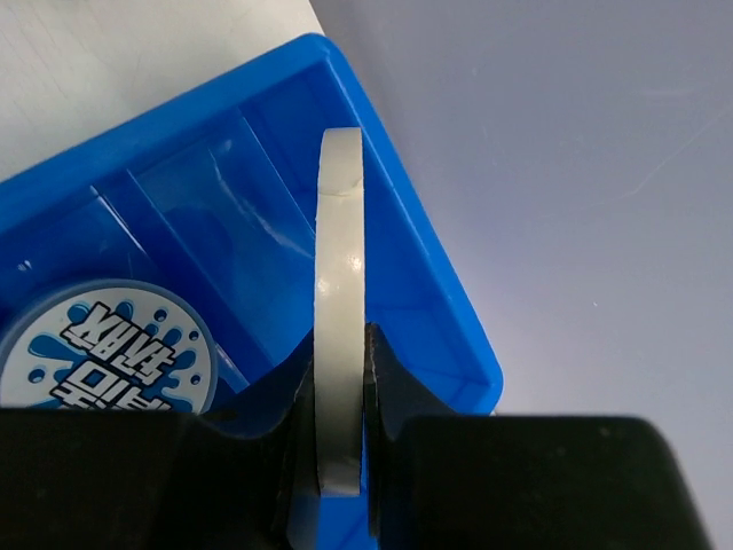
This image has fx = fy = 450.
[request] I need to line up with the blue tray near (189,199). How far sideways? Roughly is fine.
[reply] 3 in to the left
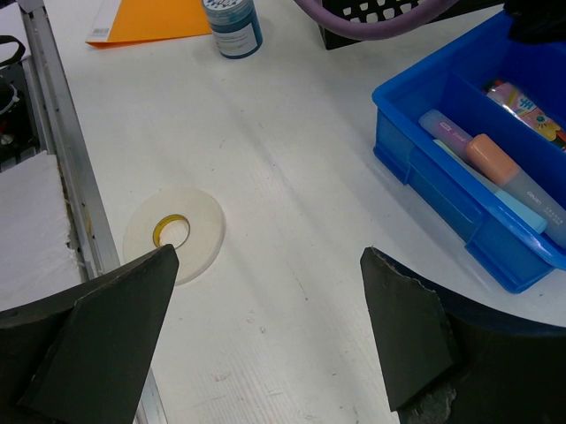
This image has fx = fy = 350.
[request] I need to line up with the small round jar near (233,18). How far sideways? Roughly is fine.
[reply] 2 in to the left
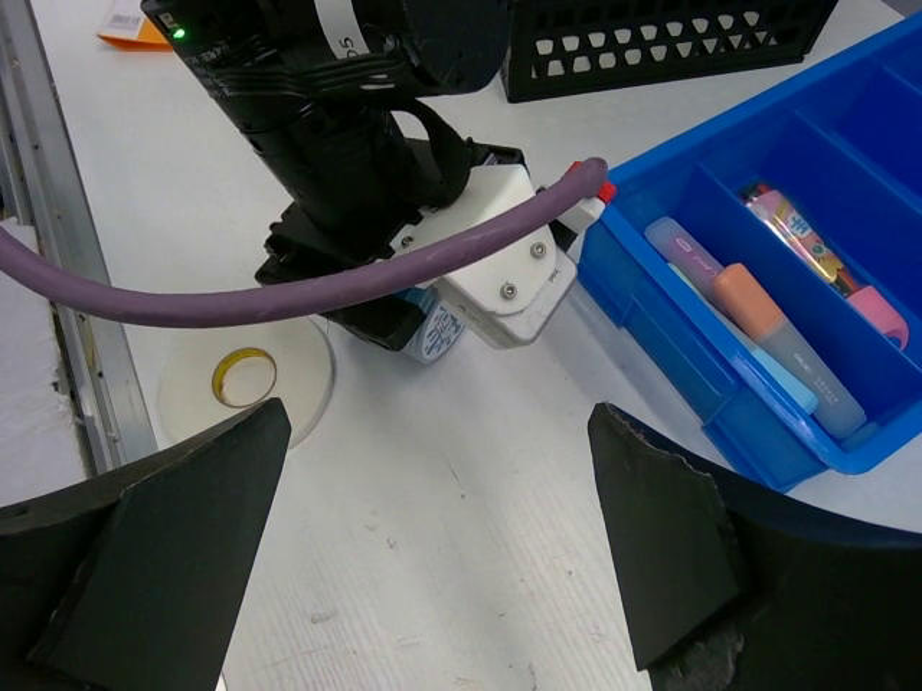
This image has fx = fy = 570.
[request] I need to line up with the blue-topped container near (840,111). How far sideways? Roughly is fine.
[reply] 11 in to the right
